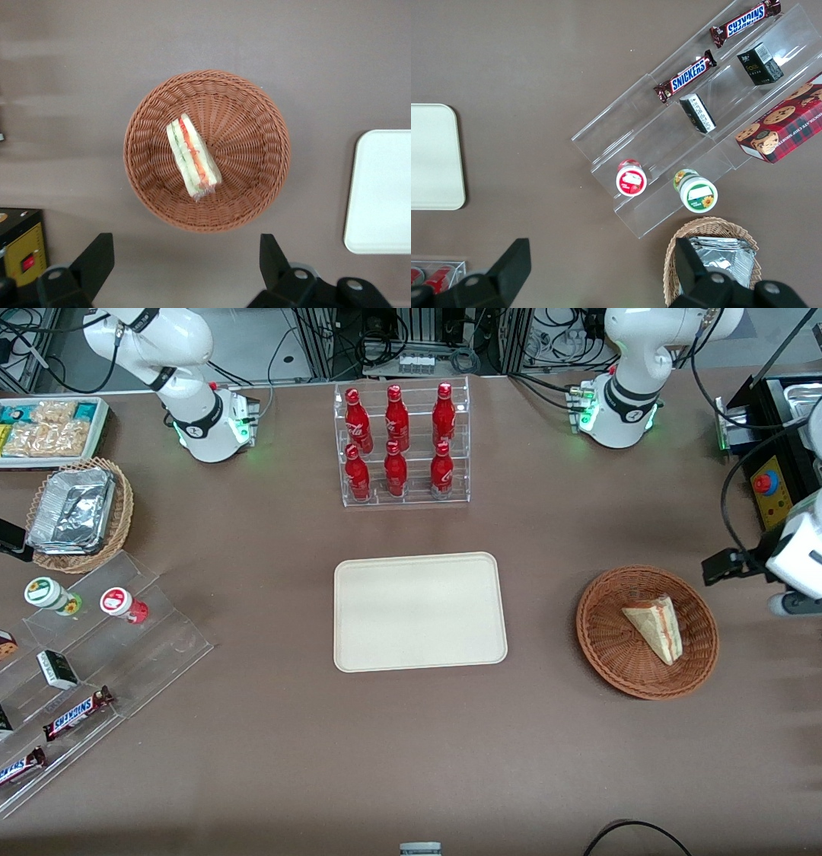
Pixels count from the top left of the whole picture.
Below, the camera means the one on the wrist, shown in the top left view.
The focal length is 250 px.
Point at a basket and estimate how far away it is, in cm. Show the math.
Location: (256, 186)
Edge pixels: (123, 150), (289, 150)
Apparent size = 289 − 123 = 166 px
True size ≈ 29.2 cm
Depth = focal length × true size ÷ apparent size = 250 × 29.2 ÷ 166 = 44.0 cm
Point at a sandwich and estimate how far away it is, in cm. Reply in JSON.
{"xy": [193, 158], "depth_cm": 39.6}
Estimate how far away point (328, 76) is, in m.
0.459
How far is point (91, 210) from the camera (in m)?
0.524
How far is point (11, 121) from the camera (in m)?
0.484
